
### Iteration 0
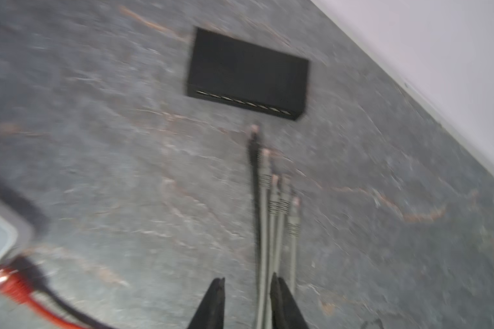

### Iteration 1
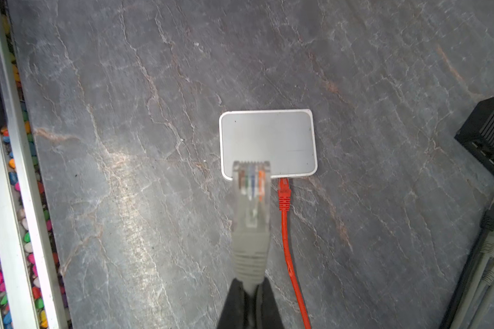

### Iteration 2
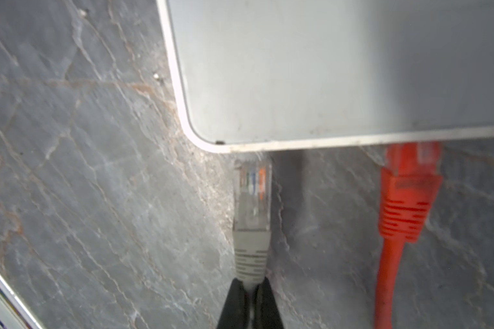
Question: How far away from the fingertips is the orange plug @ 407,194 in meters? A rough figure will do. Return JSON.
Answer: {"result_m": 0.07}

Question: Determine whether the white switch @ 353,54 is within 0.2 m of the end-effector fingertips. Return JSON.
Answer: {"result": true}

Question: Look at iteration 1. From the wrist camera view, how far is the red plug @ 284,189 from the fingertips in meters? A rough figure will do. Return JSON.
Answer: {"result_m": 0.15}

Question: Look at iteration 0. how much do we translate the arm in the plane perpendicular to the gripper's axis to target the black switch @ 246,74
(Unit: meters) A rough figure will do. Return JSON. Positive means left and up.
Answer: {"left_m": 0.00, "up_m": 0.06}

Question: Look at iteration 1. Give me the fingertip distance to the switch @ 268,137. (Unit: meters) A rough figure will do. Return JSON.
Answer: {"result_m": 0.16}

